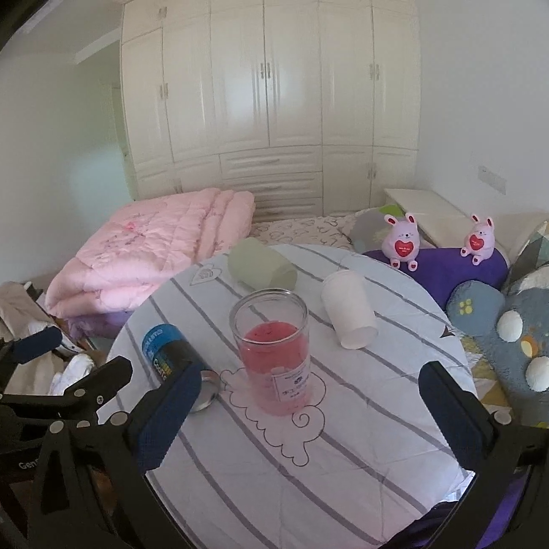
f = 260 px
Prompt: Splitting the picture with one vertical line so the white paper cup at (349, 311) and the green cup at (263, 268) land on different sides, which side gets the white paper cup at (349, 311): left or right?
Response: Right.

Prompt: If x increases rightward in the image, is the image x of the white paper cup at (349, 311) minus the image x of the green cup at (263, 268) positive or negative?
Response: Positive.

